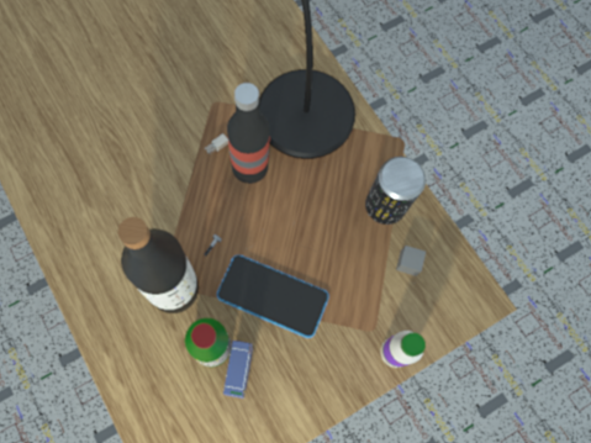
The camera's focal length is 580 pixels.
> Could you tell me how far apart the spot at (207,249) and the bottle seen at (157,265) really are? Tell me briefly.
From the spot at (207,249) to the bottle seen at (157,265) it is 22.9 centimetres.
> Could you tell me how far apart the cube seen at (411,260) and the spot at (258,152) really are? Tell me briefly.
From the cube seen at (411,260) to the spot at (258,152) it is 27.9 centimetres.
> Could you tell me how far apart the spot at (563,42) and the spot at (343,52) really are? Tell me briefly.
From the spot at (563,42) to the spot at (343,52) it is 76.0 centimetres.
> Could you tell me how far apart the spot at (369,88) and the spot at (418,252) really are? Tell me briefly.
From the spot at (369,88) to the spot at (418,252) it is 118.2 centimetres.
